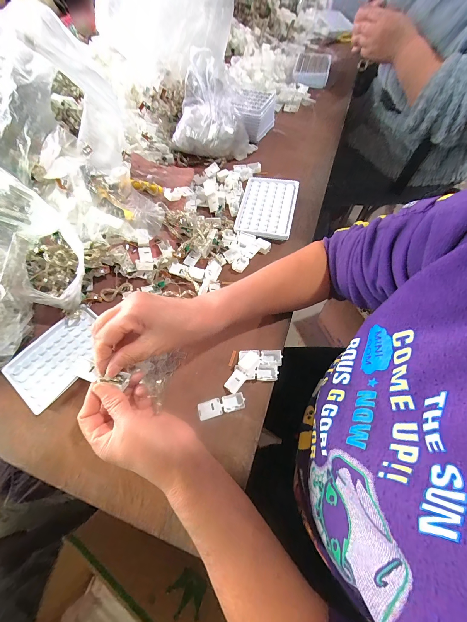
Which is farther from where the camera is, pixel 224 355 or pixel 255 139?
pixel 255 139

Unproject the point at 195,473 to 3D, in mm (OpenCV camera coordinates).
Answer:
(-35, 147, 236)

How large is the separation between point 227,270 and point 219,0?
633 mm

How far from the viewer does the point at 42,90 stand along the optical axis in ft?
1.21

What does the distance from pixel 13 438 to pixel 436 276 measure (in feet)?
1.53

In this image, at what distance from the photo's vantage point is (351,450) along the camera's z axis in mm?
218

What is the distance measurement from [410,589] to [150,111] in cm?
82.1

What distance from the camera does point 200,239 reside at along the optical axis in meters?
0.42

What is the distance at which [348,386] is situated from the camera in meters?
0.27

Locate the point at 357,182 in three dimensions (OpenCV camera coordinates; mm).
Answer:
(398, -413, 835)

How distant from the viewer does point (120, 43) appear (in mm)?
612

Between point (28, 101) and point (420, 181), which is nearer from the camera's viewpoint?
point (28, 101)

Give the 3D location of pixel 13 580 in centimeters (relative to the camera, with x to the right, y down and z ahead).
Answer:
(-45.6, 55.9, 53.7)

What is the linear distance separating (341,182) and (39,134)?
0.80 m

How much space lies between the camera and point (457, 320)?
18.9 cm

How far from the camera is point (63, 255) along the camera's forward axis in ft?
1.19

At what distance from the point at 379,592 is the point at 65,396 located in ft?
1.17

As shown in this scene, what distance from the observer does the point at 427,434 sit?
179 mm

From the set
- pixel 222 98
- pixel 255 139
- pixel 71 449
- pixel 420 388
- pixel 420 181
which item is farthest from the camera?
pixel 420 181

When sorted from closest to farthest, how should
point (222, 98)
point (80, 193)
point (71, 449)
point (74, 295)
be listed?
point (71, 449) < point (74, 295) < point (80, 193) < point (222, 98)

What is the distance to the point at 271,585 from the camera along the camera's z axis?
0.674ft

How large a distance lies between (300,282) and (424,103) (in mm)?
658

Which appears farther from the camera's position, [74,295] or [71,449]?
[74,295]
